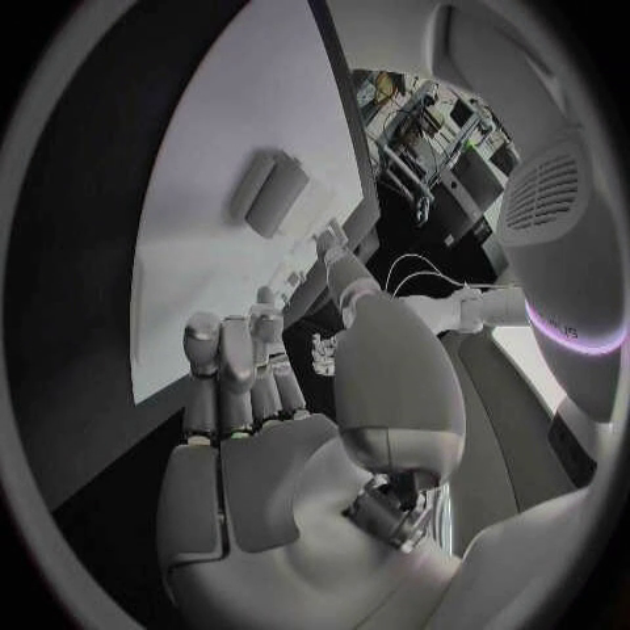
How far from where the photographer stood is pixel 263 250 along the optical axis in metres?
0.21

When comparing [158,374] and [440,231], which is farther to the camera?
[440,231]

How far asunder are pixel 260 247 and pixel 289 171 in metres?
0.09

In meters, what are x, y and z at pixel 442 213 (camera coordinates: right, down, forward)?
(0.914, -0.558, 0.939)

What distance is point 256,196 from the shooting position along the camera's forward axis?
0.14 metres

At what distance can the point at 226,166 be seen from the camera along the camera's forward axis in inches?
3.97

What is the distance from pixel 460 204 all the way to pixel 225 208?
1327 millimetres

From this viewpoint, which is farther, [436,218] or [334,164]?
[436,218]

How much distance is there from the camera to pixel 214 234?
0.447 feet

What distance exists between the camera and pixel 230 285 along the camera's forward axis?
0.683 feet

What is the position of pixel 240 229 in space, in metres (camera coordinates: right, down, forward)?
(-0.068, -0.067, 0.158)

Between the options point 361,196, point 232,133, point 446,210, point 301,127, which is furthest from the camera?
point 446,210

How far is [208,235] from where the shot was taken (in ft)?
0.43

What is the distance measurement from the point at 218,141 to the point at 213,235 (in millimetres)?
68

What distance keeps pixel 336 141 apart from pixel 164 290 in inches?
8.47

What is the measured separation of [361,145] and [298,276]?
22.3cm

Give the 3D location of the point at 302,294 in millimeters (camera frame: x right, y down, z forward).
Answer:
(-23, -47, 522)

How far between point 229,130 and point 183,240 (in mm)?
74

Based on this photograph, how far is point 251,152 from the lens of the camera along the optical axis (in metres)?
0.11

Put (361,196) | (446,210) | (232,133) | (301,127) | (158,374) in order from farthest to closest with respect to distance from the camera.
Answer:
1. (446,210)
2. (361,196)
3. (158,374)
4. (301,127)
5. (232,133)

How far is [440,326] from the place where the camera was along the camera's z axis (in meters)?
0.46

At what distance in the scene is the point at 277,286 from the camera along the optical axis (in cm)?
33.2

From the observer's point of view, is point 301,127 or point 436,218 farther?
point 436,218
